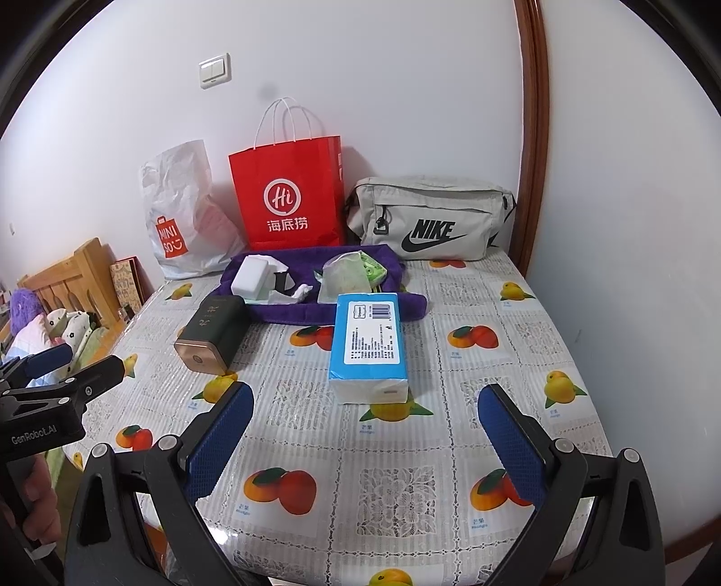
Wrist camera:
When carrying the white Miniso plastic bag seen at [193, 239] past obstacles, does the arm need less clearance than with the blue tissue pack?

No

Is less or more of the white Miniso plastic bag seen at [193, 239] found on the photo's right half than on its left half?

Less

